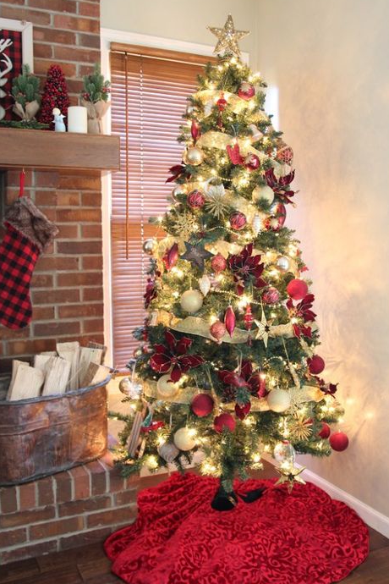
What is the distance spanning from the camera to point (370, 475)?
2365mm

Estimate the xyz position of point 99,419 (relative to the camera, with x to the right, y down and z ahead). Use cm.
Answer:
(-38, 51, 229)

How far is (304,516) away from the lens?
2.33m

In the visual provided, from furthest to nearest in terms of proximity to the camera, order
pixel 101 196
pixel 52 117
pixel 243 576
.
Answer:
pixel 101 196 > pixel 52 117 > pixel 243 576

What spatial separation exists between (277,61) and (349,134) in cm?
74

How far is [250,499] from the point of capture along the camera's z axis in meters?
2.40

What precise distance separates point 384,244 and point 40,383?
4.84 ft

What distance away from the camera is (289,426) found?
216cm

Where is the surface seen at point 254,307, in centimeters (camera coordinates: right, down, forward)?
(22, 6, 209)

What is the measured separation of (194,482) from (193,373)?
0.81 metres

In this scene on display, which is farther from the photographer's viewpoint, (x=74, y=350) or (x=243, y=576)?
(x=74, y=350)

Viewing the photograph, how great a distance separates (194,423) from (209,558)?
0.47 meters

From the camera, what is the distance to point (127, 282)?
2.89 metres

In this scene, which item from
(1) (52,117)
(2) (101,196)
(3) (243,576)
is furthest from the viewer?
(2) (101,196)

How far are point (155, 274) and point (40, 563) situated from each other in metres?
1.17

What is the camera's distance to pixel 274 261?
214cm

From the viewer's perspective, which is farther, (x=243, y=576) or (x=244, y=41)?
(x=244, y=41)

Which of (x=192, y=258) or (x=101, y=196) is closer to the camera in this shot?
(x=192, y=258)

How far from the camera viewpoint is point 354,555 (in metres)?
2.09

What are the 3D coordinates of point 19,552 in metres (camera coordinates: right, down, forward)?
(-0.66, 0.97, 2.13)

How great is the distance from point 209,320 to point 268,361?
27cm

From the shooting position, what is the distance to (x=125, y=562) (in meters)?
2.04

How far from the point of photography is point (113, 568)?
204 cm
